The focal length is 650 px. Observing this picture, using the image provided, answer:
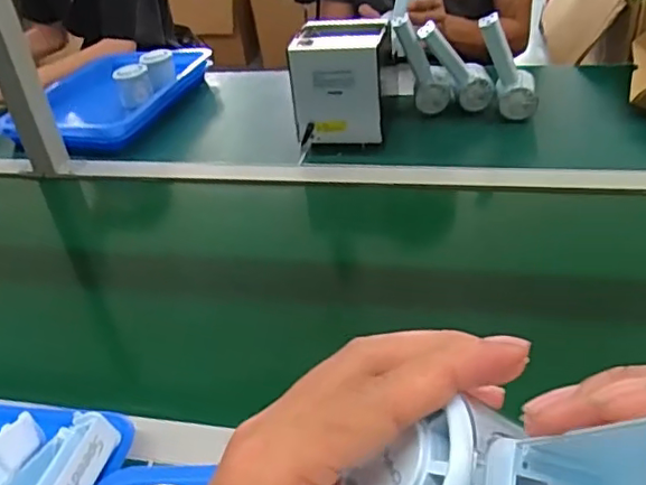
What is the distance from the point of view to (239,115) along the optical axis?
1678 mm

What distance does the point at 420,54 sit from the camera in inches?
38.06

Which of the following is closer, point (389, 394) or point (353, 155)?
point (389, 394)

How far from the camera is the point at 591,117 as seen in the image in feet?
3.185

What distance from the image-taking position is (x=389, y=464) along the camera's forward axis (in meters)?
0.198

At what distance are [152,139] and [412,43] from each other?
0.468 meters

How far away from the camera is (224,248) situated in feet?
5.192

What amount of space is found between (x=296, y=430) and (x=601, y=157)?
0.892 meters

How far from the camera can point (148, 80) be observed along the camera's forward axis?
3.577 feet

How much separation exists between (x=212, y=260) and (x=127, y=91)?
574 mm

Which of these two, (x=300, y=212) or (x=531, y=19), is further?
(x=300, y=212)

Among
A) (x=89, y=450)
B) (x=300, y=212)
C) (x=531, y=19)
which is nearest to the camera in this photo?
(x=89, y=450)

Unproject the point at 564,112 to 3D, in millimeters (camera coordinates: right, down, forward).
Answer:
(370, -199, 997)

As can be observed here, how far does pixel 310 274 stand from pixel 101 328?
0.531 metres

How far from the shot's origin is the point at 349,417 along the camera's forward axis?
18.4 cm

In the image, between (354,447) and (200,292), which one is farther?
(200,292)

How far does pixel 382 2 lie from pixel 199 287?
780 millimetres

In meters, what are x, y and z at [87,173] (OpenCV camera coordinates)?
(-0.357, -0.105, 0.995)

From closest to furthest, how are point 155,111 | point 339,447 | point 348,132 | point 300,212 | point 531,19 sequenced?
1. point 339,447
2. point 348,132
3. point 155,111
4. point 531,19
5. point 300,212

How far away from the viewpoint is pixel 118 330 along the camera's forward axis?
5.252ft

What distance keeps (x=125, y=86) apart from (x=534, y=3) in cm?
86.0

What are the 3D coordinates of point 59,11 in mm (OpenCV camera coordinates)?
(-605, -530, 1506)

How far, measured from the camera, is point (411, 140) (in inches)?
36.83
